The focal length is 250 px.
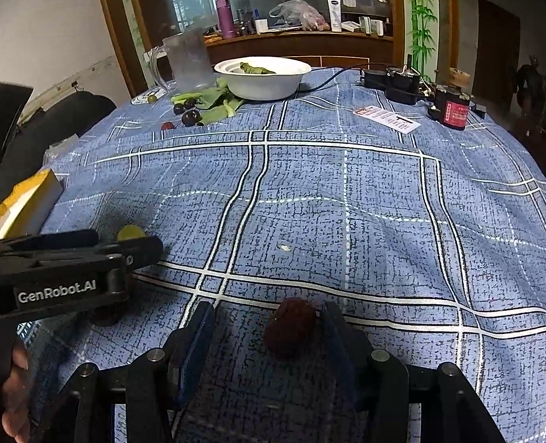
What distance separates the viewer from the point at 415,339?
0.336ft

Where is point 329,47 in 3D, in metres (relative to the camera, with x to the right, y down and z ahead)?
(0.235, -0.728, 0.818)

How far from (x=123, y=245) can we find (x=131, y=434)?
106 millimetres

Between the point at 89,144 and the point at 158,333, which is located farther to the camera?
the point at 89,144

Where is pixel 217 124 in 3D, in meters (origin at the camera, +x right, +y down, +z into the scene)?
(-0.069, -0.124, 0.289)

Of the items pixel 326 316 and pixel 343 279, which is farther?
pixel 343 279

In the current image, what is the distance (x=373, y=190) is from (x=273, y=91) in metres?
0.233

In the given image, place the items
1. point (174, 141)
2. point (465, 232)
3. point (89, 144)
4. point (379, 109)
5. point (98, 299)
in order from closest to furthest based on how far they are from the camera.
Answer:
1. point (98, 299)
2. point (465, 232)
3. point (174, 141)
4. point (379, 109)
5. point (89, 144)

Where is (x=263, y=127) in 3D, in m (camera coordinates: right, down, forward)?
(-0.011, -0.111, 0.275)

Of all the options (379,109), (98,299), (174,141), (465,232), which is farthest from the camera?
(379,109)

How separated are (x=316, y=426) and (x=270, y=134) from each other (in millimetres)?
225

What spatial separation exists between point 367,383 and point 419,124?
328mm

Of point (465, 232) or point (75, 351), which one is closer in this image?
point (75, 351)

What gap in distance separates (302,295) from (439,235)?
10.8 cm

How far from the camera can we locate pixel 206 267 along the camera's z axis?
0.153 m

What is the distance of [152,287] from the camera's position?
14.6 centimetres

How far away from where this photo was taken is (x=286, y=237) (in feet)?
0.529

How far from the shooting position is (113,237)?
18.1 centimetres

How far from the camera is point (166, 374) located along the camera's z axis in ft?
0.198

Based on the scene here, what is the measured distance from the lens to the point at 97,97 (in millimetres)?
1001

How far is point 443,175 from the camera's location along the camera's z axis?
0.175 meters

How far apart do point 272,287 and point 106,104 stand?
1520 mm

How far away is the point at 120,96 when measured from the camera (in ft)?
4.345
